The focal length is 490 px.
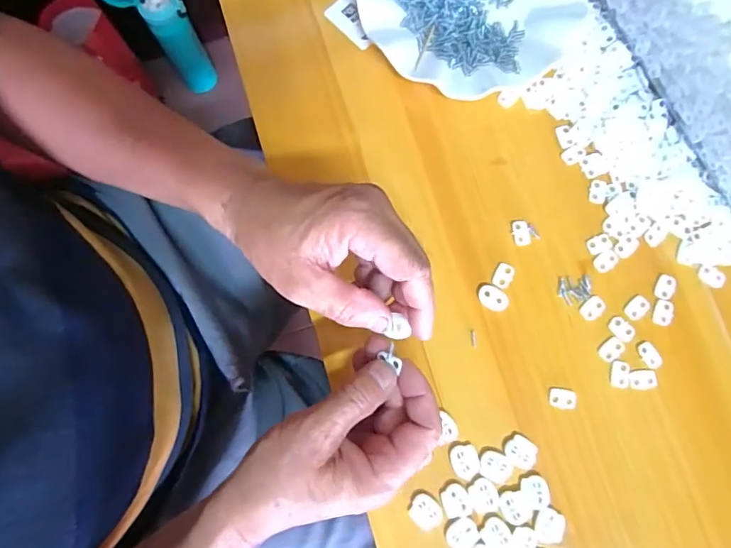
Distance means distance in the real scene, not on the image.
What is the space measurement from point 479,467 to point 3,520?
0.28m

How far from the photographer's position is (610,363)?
365 millimetres

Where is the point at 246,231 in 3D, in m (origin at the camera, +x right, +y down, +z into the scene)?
(-0.068, -0.025, 0.279)

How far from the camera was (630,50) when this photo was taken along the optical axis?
1.320ft

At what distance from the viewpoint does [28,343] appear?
266mm

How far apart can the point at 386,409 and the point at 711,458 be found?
0.800 feet

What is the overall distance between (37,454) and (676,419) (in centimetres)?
41.1

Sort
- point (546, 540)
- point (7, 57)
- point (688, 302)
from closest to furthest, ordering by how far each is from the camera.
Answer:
1. point (7, 57)
2. point (546, 540)
3. point (688, 302)

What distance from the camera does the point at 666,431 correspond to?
0.36m

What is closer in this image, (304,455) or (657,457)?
(304,455)

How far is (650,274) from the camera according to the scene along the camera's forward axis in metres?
0.38

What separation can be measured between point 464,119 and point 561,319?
17.9 centimetres

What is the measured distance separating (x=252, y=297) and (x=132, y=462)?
0.693 feet

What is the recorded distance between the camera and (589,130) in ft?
1.29

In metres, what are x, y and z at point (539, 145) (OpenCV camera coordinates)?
(0.142, -0.105, 0.398)

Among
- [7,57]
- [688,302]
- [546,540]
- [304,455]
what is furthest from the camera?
[688,302]

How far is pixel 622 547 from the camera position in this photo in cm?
33.8

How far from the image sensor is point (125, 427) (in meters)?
0.32

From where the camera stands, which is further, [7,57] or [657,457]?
[657,457]

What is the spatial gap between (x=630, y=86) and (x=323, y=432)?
14.37 inches

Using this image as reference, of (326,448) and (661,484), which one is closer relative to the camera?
(326,448)

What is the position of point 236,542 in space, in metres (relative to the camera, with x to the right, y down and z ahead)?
(-0.072, 0.151, 0.274)

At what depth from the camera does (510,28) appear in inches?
16.19
